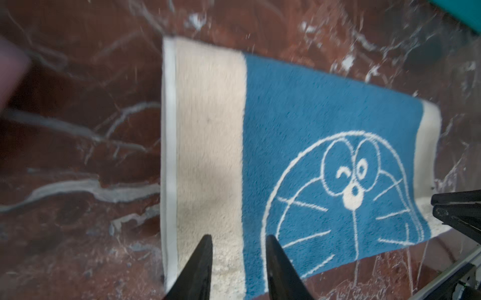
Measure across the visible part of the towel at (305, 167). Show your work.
Actual size ~ 17.8 cm
Opposite edges: (304, 277), (306, 68)
Apparent size = sqrt((306 - 304)**2 + (277 - 68)**2) = 209 px
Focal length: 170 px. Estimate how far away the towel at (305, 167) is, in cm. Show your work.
Depth = focal length * actual size / apparent size = 170 * 17.8 / 209 = 14.5 cm
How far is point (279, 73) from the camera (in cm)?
14.2
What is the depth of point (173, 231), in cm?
11.0
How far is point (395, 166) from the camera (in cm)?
20.2
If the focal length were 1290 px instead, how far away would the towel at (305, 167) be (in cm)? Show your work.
Depth = focal length * actual size / apparent size = 1290 * 17.8 / 209 = 109.9 cm
